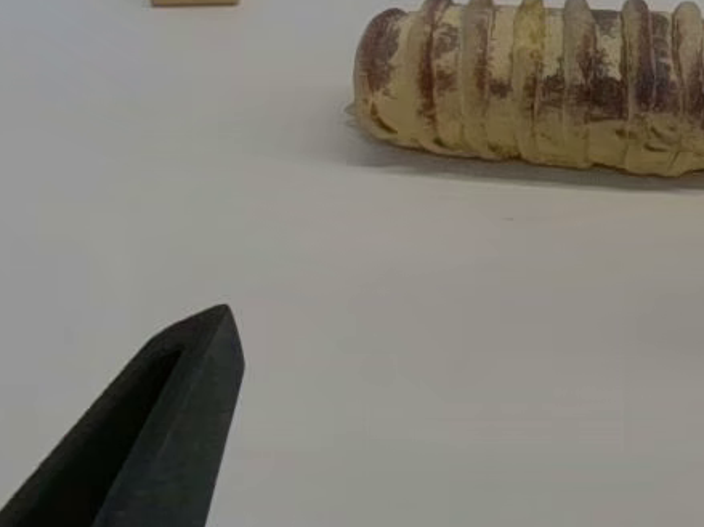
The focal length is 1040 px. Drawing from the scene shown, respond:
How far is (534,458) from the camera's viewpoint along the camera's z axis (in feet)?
0.791

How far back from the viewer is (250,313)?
11.69 inches

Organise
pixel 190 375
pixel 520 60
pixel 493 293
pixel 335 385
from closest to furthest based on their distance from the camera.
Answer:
pixel 190 375 < pixel 335 385 < pixel 493 293 < pixel 520 60

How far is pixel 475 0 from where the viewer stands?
35.5 cm

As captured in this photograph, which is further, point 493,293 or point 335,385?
point 493,293

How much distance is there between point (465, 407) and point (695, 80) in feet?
0.466

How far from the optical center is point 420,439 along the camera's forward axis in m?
0.250

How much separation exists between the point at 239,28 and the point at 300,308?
0.199 m

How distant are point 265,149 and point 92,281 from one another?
0.085m

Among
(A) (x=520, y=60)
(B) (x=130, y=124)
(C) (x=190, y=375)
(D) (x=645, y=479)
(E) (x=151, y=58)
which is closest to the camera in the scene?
(C) (x=190, y=375)

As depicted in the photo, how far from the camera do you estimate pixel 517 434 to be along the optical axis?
0.248 meters

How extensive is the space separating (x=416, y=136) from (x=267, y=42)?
121 mm

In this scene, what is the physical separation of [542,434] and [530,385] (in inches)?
0.73

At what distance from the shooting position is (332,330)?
0.288m

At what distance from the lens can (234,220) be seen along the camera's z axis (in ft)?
1.107

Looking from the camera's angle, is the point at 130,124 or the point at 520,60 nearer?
the point at 520,60

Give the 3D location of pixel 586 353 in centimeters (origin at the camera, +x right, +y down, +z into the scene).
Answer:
(6.2, 2.4, 27.1)

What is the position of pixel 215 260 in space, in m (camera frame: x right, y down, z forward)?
(-0.038, 0.000, 0.321)

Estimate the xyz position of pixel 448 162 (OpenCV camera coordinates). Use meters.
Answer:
(0.034, -0.034, 0.359)

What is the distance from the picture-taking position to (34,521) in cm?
9.1

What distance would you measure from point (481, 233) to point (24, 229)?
13.8cm

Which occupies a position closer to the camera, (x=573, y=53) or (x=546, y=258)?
(x=546, y=258)

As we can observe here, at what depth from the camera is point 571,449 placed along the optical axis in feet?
0.794
